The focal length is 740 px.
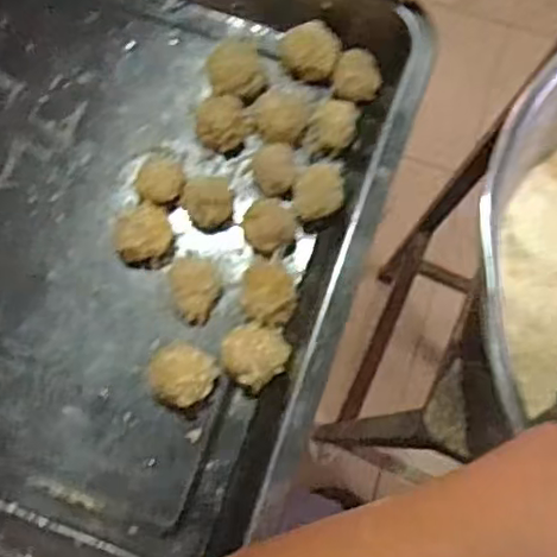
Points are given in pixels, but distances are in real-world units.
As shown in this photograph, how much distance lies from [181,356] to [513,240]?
7.44 inches

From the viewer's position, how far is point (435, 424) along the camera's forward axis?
440mm

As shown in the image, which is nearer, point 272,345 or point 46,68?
point 272,345

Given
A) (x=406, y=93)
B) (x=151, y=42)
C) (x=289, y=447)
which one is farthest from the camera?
(x=151, y=42)

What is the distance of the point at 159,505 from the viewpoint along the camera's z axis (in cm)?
42.2

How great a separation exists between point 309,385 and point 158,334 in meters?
0.103

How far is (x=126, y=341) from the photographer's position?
17.42 inches

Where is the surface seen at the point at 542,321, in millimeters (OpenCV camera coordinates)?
(129, 21, 374)

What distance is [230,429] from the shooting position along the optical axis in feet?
1.411

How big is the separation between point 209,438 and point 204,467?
1.6 cm

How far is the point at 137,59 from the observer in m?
0.481

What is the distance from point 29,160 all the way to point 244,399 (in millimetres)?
203

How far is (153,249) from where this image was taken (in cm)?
43.5

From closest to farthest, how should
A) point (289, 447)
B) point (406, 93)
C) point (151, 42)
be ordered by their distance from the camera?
point (289, 447), point (406, 93), point (151, 42)

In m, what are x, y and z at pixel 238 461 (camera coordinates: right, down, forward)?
(-0.023, 0.104, 0.427)

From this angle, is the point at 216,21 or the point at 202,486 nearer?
the point at 202,486

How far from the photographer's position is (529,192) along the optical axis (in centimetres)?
41.0

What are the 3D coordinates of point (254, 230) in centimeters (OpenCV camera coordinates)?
(-1.4, -2.8, 44.1)

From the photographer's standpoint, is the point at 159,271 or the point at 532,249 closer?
the point at 532,249

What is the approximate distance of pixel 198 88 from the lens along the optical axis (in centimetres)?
47.8

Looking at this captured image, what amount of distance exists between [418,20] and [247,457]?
278 millimetres

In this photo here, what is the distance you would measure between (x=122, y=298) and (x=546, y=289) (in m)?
0.239

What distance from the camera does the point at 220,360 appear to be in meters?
0.428
